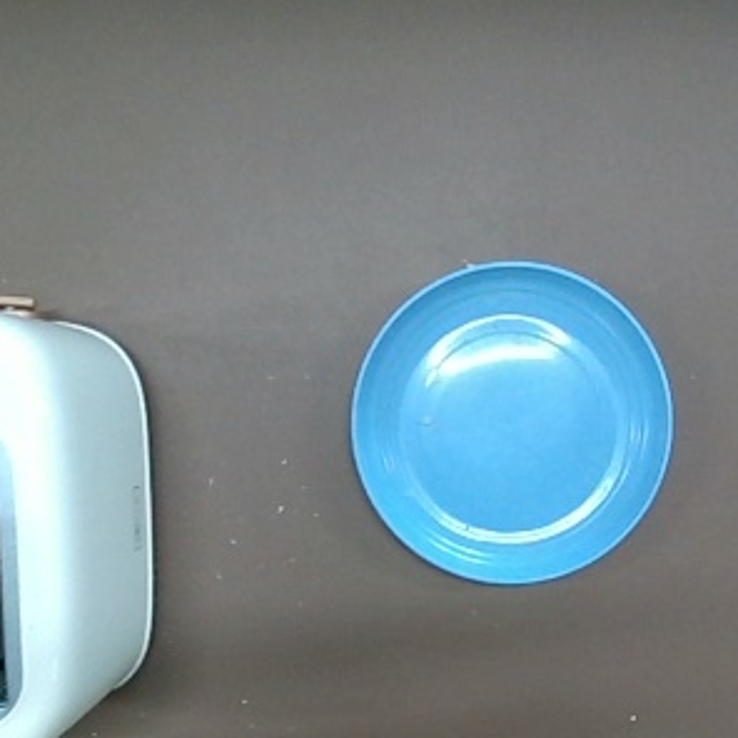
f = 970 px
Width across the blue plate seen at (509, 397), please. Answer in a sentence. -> Edge to edge, the blue plate seen at (509, 397) spans 19.7 centimeters.
